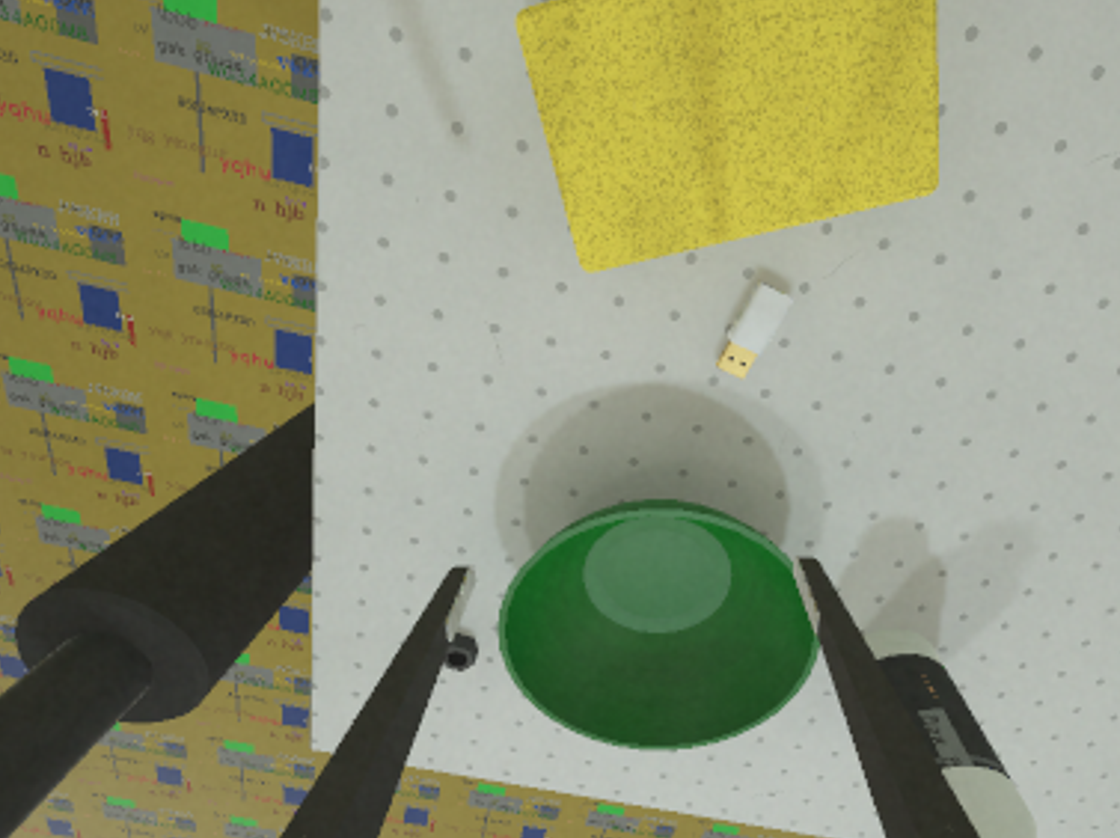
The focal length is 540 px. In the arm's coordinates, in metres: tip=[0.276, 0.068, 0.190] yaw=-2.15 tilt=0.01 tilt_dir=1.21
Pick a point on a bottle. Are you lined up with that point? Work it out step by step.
Bottle: at (969, 771)
Going straight down, the gripper lands at: (640, 380)
Error right in the image ≈ 0.123 m
Error up in the image ≈ -0.139 m
Image right, in the arm's axes = (cos(yaw), sin(yaw)) = (cos(-2.15), sin(-2.15)) = (-0.547, -0.837)
Image up, in the arm's axes = (-sin(yaw), cos(yaw)) = (0.837, -0.547)
Move = error right * image right + error up * image up = 0.123 * (-0.547, -0.837) + (-0.139) * (0.837, -0.547) = (-0.184, -0.027) m
New position = tip + move = (0.276, 0.068) + (-0.184, -0.027) = (0.092, 0.041) m
Length of the move = sqrt((-0.184)^2 + (-0.027)^2) = 0.186 m
Lined up (within 0.02 m)? 0.186 >= 0.02, so no
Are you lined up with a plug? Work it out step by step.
Plug: at (753, 328)
Going straight down, the gripper lands at: (640, 380)
Error right in the image ≈ 0.045 m
Error up in the image ≈ 0.023 m
Image right, in the arm's axes = (cos(yaw), sin(yaw)) = (cos(-2.15), sin(-2.15)) = (-0.547, -0.837)
Image up, in the arm's axes = (-sin(yaw), cos(yaw)) = (0.837, -0.547)
Move = error right * image right + error up * image up = 0.045 * (-0.547, -0.837) + 0.023 * (0.837, -0.547) = (-0.005, -0.050) m
New position = tip + move = (0.276, 0.068) + (-0.005, -0.050) = (0.271, 0.018) m
Length of the move = sqrt((-0.005)^2 + (-0.050)^2) = 0.050 m
Lined up (within 0.02 m)? 0.050 >= 0.02, so no
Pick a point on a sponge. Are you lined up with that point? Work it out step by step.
Sponge: at (744, 87)
Going straight down, the gripper lands at: (640, 380)
Error right in the image ≈ 0.033 m
Error up in the image ≈ 0.101 m
Image right, in the arm's axes = (cos(yaw), sin(yaw)) = (cos(-2.15), sin(-2.15)) = (-0.547, -0.837)
Image up, in the arm's axes = (-sin(yaw), cos(yaw)) = (0.837, -0.547)
Move = error right * image right + error up * image up = 0.033 * (-0.547, -0.837) + 0.101 * (0.837, -0.547) = (0.066, -0.083) m
New position = tip + move = (0.276, 0.068) + (0.066, -0.083) = (0.342, -0.015) m
Length of the move = sqrt(0.066^2 + (-0.083)^2) = 0.106 m
Lined up (within 0.02 m)? 0.106 >= 0.02, so no
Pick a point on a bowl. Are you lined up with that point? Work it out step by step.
Bowl: at (658, 628)
Going straight down, the gripper lands at: (640, 380)
Error right in the image ≈ 0.003 m
Error up in the image ≈ -0.131 m
Image right, in the arm's axes = (cos(yaw), sin(yaw)) = (cos(-2.15), sin(-2.15)) = (-0.547, -0.837)
Image up, in the arm's axes = (-sin(yaw), cos(yaw)) = (0.837, -0.547)
Move = error right * image right + error up * image up = 0.003 * (-0.547, -0.837) + (-0.131) * (0.837, -0.547) = (-0.111, 0.069) m
New position = tip + move = (0.276, 0.068) + (-0.111, 0.069) = (0.165, 0.137) m
Length of the move = sqrt((-0.111)^2 + 0.069^2) = 0.131 m
Lined up (within 0.02 m)? 0.131 >= 0.02, so no
